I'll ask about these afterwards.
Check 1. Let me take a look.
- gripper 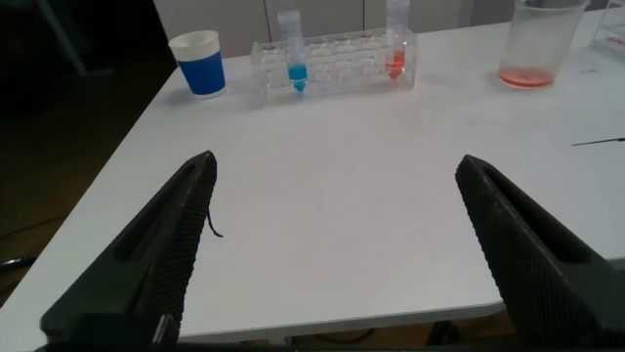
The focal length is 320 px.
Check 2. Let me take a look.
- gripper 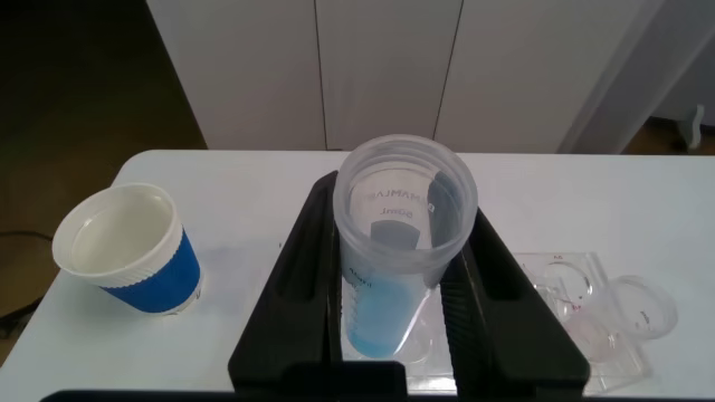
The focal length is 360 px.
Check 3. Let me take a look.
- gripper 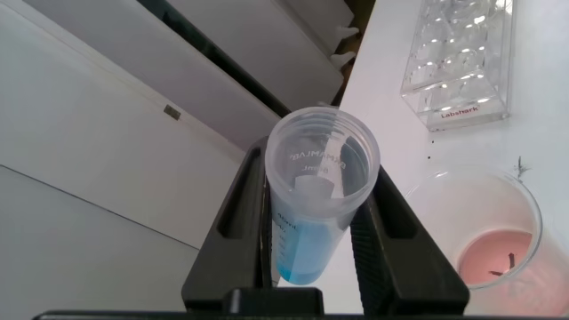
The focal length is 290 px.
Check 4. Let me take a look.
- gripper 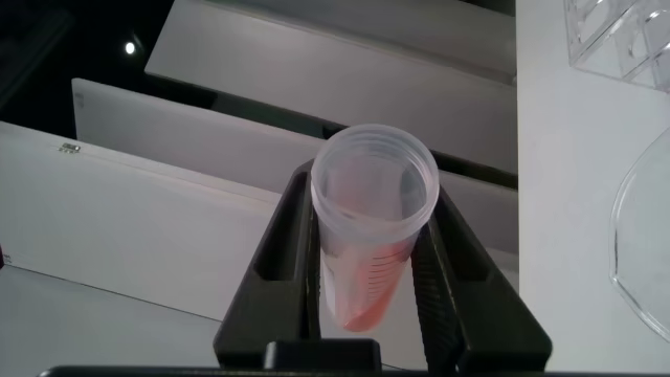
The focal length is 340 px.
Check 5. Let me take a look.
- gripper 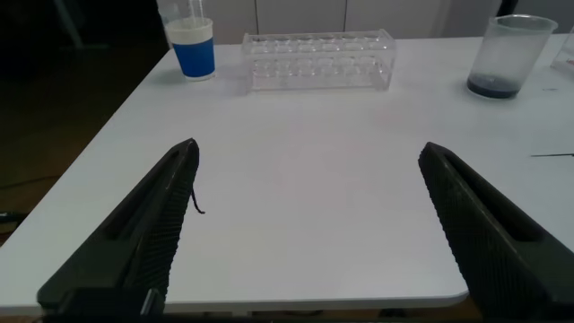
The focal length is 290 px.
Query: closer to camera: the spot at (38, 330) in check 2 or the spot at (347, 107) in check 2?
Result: The spot at (38, 330) in check 2.
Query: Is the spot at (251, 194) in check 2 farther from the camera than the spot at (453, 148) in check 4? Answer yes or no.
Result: No.
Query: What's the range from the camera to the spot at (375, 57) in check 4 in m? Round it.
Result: 1.53 meters.
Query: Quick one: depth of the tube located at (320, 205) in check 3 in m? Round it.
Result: 0.08 meters.
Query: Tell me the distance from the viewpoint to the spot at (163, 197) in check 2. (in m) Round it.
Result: 0.25 meters.
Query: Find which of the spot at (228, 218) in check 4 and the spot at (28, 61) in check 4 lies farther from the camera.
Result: The spot at (28, 61) in check 4.
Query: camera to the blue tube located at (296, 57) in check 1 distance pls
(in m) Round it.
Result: 0.45 meters.
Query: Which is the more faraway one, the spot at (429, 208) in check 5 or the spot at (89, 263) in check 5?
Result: The spot at (429, 208) in check 5.
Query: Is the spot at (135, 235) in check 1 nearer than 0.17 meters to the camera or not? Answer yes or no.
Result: Yes.
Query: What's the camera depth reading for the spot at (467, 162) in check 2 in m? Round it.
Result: 0.38 meters.
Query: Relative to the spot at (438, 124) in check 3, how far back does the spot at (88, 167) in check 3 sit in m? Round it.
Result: 0.48 meters.
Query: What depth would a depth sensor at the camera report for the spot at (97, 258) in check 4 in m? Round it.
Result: 0.96 meters.
